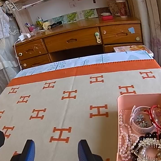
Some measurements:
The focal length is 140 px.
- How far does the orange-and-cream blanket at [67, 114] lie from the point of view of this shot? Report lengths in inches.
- About 13.7 inches.
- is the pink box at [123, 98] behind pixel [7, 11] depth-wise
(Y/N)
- N.
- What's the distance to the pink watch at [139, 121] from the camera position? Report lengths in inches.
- About 10.3 inches.
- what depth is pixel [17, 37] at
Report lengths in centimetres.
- About 141.0 centimetres.
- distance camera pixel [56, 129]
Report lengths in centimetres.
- About 30.9 centimetres.
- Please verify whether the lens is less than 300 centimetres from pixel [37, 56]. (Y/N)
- Y.
